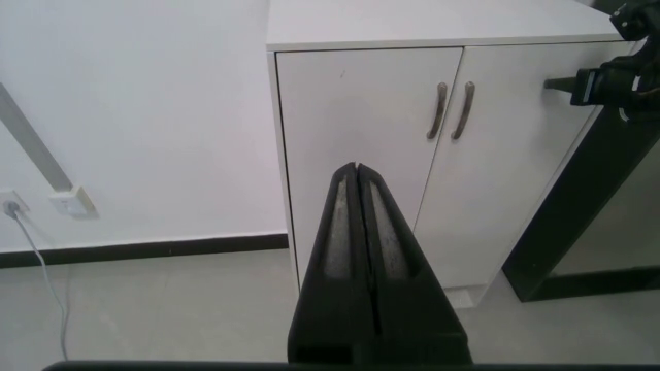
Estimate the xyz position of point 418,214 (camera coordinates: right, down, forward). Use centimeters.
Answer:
(17.0, 4.6, 64.0)

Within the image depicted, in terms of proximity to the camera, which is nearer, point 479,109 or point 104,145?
point 479,109

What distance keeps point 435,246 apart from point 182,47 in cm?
64.8

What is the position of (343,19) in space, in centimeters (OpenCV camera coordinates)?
(2.1, -23.0, 45.2)

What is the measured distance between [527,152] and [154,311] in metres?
0.98

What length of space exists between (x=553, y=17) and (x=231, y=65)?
0.55 m

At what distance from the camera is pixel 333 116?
1.530 ft

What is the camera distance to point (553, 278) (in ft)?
2.94

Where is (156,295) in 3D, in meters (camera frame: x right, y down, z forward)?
(-0.493, 0.300, 0.964)

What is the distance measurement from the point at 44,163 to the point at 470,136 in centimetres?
90.9

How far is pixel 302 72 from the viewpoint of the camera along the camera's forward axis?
417mm

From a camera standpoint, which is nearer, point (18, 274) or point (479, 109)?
point (479, 109)

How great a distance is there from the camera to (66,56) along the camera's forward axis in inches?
24.99

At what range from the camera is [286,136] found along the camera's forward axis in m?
0.47

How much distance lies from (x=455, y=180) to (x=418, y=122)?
154 mm

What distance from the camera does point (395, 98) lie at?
1.509 ft

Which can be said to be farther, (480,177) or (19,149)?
(19,149)

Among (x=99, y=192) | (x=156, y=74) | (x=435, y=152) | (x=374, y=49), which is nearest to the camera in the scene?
(x=374, y=49)

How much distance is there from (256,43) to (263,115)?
0.16m

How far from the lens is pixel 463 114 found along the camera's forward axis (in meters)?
0.48

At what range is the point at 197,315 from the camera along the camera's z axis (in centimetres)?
92.8

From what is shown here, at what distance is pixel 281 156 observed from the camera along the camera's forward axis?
0.49 metres

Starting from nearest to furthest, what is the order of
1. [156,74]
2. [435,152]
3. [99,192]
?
[435,152] < [156,74] < [99,192]
